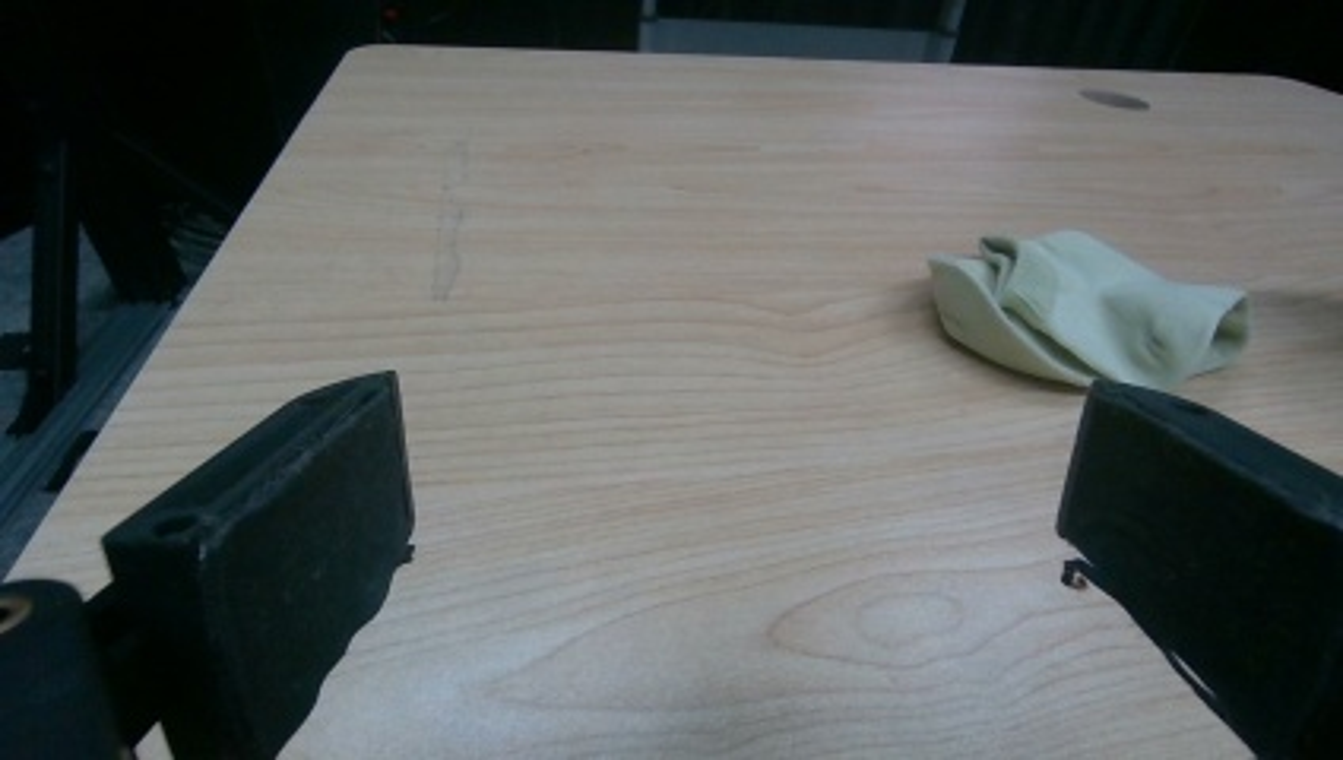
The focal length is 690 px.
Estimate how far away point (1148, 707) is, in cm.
13.8
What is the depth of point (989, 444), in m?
0.197
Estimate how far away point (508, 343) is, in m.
0.219
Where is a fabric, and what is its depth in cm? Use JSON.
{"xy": [1056, 308], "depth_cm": 24.6}
